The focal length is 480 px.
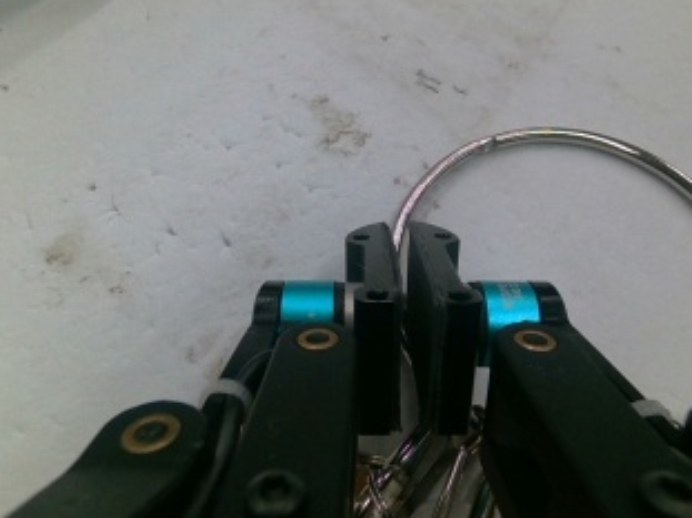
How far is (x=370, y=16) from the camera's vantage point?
0.150m

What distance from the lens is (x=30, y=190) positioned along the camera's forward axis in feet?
0.404

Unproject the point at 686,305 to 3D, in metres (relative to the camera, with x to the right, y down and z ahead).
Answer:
(0.080, 0.011, 0.112)

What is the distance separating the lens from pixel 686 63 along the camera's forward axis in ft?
0.471

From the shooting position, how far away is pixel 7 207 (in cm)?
12.1

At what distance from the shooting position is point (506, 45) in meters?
0.145

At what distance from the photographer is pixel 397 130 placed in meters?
0.132

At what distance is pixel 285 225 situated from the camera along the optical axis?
119 millimetres

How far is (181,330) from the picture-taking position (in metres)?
0.108

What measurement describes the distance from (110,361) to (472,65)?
125 mm

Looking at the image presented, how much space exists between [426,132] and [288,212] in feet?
0.145

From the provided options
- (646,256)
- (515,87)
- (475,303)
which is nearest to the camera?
(475,303)

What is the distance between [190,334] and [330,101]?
7.4cm

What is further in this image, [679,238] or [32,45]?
[32,45]

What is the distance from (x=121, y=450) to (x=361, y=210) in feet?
0.265

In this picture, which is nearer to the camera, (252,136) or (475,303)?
(475,303)

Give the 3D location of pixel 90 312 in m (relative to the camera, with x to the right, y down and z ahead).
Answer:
(-0.058, 0.012, 0.110)
